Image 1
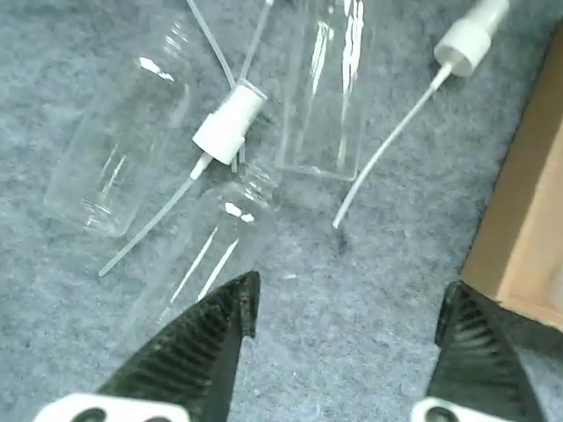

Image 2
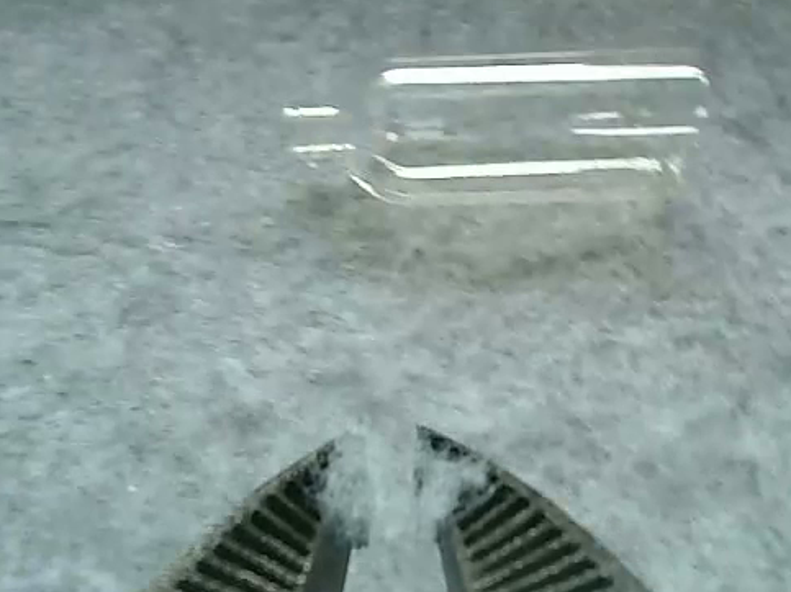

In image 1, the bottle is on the left.
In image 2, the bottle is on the right.
